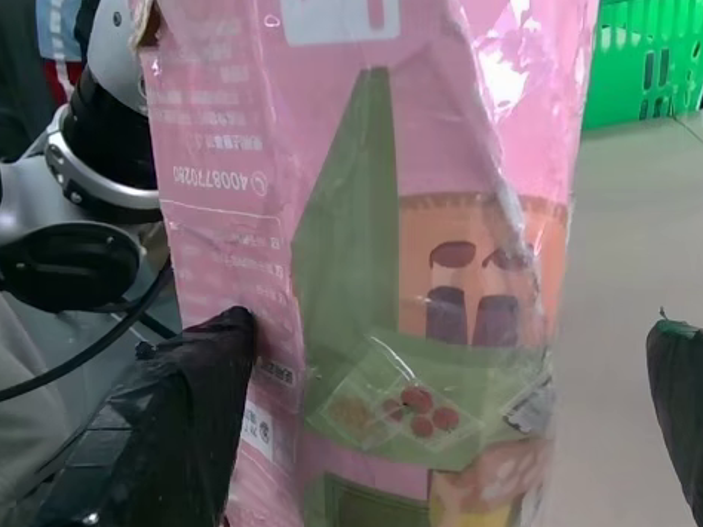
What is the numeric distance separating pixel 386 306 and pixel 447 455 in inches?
0.99

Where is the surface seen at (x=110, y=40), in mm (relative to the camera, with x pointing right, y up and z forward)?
(-97, 90, 243)

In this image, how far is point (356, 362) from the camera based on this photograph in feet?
0.270

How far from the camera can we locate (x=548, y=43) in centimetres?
7.0

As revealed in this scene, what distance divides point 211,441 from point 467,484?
0.127ft

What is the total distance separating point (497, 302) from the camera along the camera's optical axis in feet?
0.245

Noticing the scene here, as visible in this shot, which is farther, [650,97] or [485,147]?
[650,97]

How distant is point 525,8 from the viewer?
0.222 feet

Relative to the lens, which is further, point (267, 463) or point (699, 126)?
point (699, 126)

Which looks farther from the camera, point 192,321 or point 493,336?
point 192,321

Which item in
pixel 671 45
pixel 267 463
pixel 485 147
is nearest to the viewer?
pixel 485 147

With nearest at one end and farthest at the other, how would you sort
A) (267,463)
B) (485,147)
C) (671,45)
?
(485,147), (267,463), (671,45)

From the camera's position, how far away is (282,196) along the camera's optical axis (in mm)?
84

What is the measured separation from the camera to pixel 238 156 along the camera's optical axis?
3.56 inches

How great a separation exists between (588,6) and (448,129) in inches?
1.07

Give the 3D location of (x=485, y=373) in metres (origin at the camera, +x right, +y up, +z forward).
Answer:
(0.019, -0.015, 0.079)

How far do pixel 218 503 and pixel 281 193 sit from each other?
4.5cm

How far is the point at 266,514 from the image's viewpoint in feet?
0.356

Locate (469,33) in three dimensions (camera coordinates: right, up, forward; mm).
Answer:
(13, 26, 66)

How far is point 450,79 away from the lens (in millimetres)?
67

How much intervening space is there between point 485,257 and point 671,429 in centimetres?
4.4

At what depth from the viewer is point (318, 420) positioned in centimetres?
9.1

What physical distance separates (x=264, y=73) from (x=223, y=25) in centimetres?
1.0
